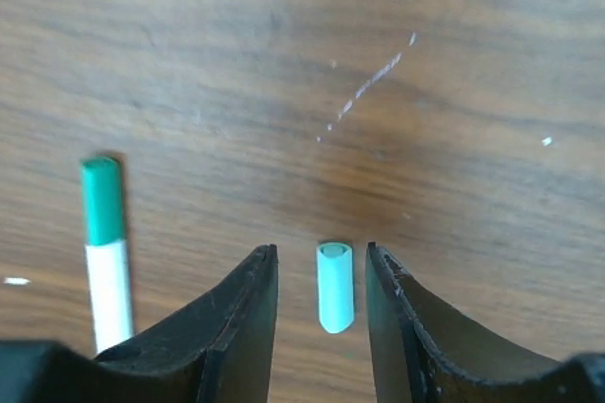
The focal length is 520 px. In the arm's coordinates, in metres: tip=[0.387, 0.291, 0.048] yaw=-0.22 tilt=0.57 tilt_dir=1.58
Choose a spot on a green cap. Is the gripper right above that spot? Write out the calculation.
Green cap: pixel (100, 171)
Going straight down, the gripper lands at: (333, 216)
Gap right in the picture ~ -0.079 m
Gap up in the picture ~ 0.015 m
Picture right, in the arm's axes = (cos(yaw), sin(yaw)) = (cos(-0.22), sin(-0.22)) = (0.976, -0.218)
Picture up, in the arm's axes = (-sin(yaw), cos(yaw)) = (0.218, 0.976)
Move = gap right * picture right + gap up * picture up = -0.079 * (0.976, -0.218) + 0.015 * (0.218, 0.976) = (-0.074, 0.032) m
Goal = tip + move = (0.387, 0.291) + (-0.074, 0.032) = (0.313, 0.323) m
Distance to move = sqrt((-0.074)**2 + 0.032**2) = 0.081 m
Lined up (within 0.02 m)? 0.081 >= 0.02, so no
